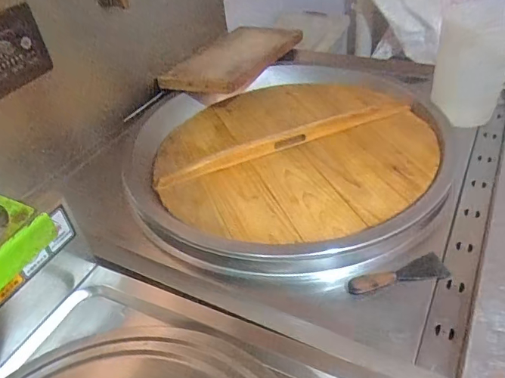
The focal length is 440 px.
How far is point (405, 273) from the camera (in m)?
0.769
